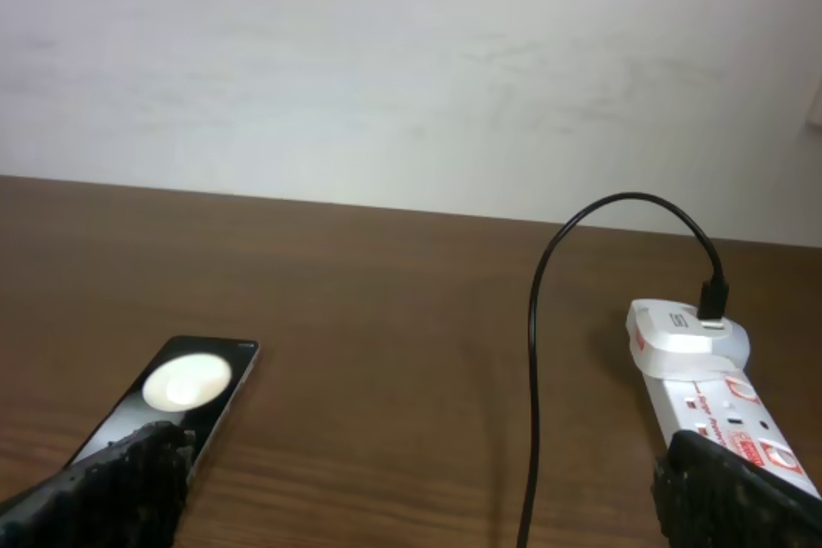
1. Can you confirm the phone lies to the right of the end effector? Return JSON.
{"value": false}
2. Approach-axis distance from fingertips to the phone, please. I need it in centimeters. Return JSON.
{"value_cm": 19.7}
